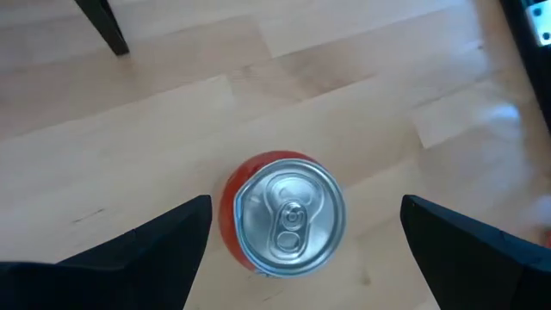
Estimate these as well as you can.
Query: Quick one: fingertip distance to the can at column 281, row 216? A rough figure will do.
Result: Roughly 21 millimetres
